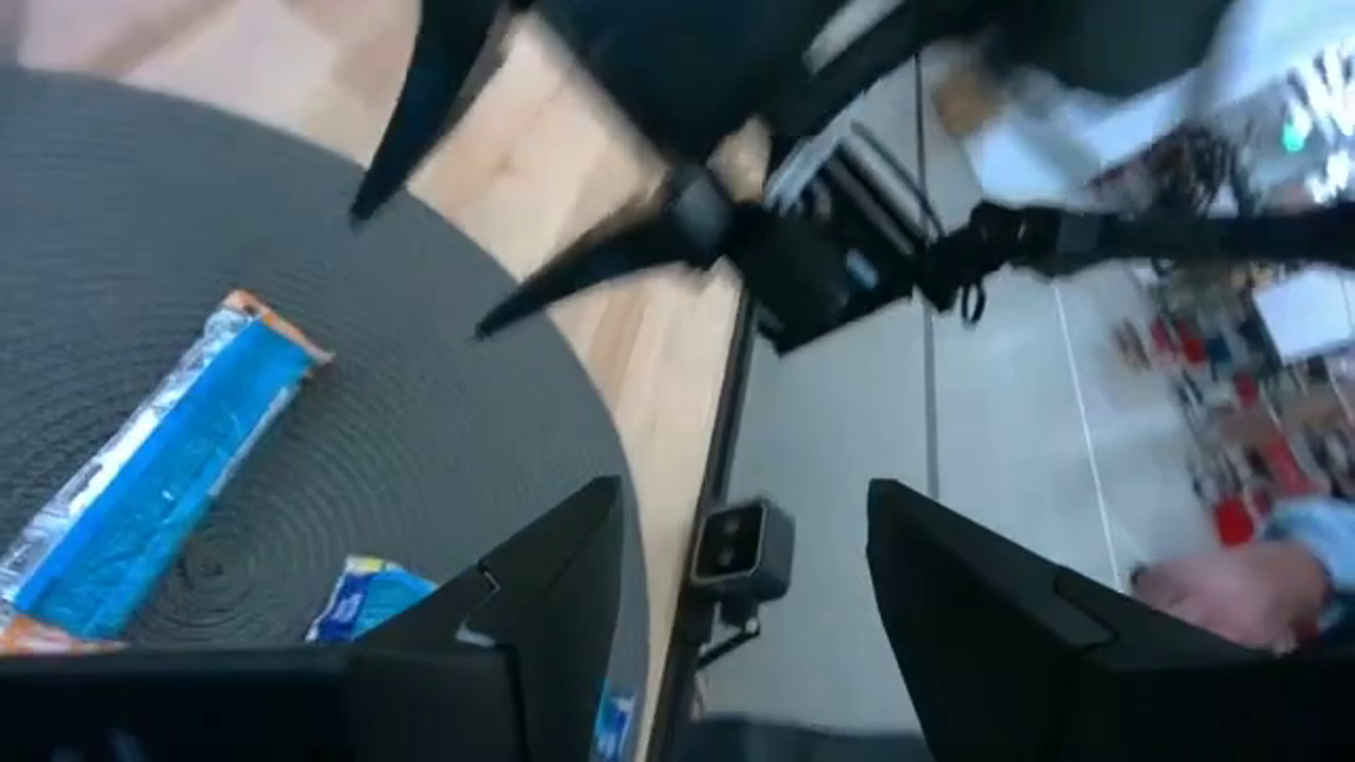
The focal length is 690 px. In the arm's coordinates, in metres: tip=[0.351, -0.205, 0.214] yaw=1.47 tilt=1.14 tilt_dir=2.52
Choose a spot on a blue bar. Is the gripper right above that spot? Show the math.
Blue bar: at (159, 477)
Where the gripper would land: (273, 664)
Offset right in the image ≈ -0.053 m
Offset up in the image ≈ 0.046 m
Image right, in the arm's axes = (cos(yaw), sin(yaw)) = (cos(1.47), sin(1.47)) = (0.101, 0.995)
Image up, in the arm's axes = (-sin(yaw), cos(yaw)) = (-0.995, 0.101)
Move = offset right × image right + offset up × image up = -0.053 × (0.101, 0.995) + 0.046 × (-0.995, 0.101) = (-0.051, -0.048) m
Goal = tip + move = (0.351, -0.205) + (-0.051, -0.048) = (0.300, -0.253) m
Distance to move = √((-0.051)² + (-0.048)²) = 0.070 m
Lined up (within 0.02 m)? 0.070 ≥ 0.02, so no
